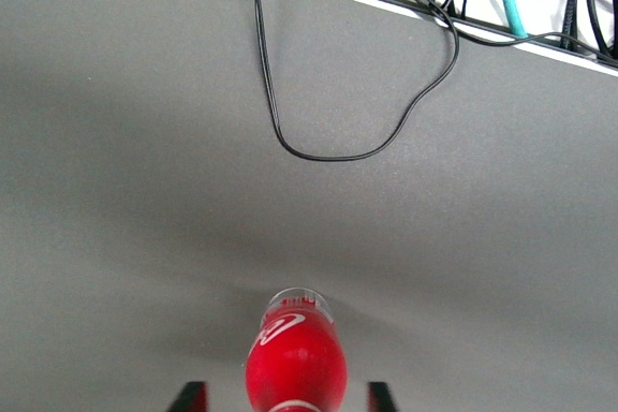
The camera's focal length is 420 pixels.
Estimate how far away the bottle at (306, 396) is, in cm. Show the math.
Real span: about 4.1 cm
Endpoints: (249, 396), (342, 396)
Span in the image = 342 - 249 = 93 px
Distance = focal length * real span / span in the image = 420 * 4.1 / 93 = 18.5 cm
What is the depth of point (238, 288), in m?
0.309
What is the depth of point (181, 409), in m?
0.124
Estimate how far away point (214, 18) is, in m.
0.288
